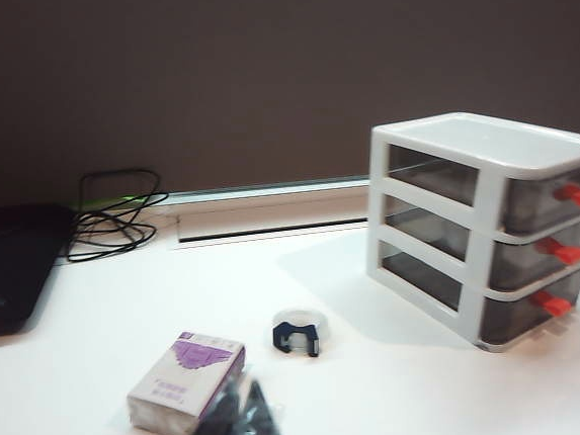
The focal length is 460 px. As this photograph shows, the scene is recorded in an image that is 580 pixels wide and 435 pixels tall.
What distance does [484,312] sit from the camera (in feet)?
1.23

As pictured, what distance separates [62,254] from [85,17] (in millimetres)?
287

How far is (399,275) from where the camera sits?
18.09 inches

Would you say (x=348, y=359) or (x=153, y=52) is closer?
(x=348, y=359)

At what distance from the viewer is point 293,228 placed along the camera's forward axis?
0.61 m

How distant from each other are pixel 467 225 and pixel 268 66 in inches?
14.99

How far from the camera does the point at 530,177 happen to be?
32.3 cm

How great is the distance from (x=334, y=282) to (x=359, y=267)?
4.4cm

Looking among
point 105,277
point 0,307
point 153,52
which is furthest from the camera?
point 153,52

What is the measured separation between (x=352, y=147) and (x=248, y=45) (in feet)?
0.72

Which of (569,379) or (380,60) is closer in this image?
(569,379)

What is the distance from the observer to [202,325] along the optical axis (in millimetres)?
416

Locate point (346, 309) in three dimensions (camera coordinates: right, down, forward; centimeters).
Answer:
(5.4, 8.7, 43.8)

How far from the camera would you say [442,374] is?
357mm

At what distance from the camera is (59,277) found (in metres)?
0.49

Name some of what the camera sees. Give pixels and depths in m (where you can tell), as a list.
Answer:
- purple box (186, 383): 0.310 m
- black cable (112, 219)

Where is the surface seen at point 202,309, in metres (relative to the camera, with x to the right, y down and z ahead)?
(-0.083, 0.088, 0.440)

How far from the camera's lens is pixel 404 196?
0.42m
